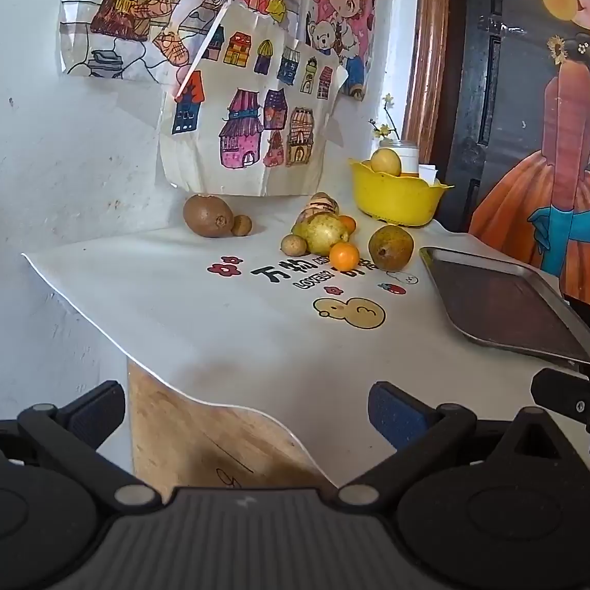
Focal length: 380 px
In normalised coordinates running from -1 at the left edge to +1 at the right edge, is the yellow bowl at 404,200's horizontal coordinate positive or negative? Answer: Positive
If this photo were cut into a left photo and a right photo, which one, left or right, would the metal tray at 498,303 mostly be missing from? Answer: Left
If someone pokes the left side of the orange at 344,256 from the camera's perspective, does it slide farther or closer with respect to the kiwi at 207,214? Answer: Farther
